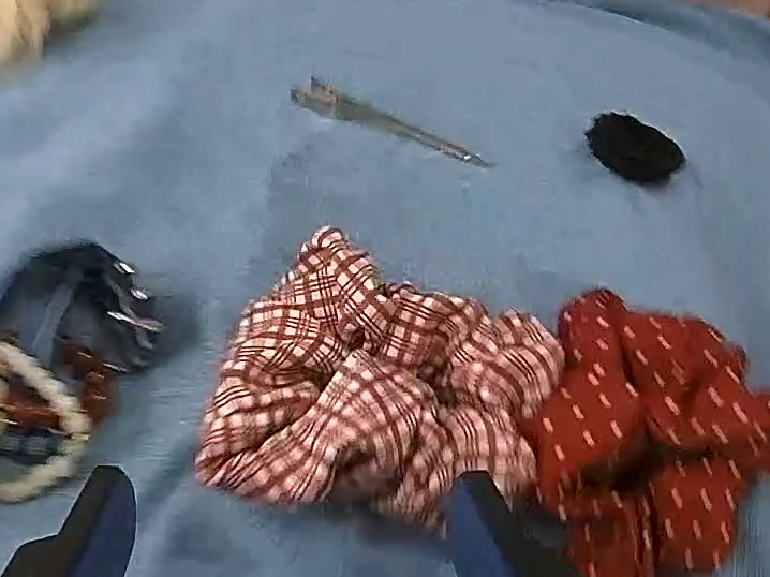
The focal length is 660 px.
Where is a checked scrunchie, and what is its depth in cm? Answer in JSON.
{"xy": [364, 395], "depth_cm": 14.0}
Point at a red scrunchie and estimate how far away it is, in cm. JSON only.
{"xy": [666, 427], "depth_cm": 12.9}
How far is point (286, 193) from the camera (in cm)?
22.6
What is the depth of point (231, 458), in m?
0.134
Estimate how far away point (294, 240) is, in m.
0.211
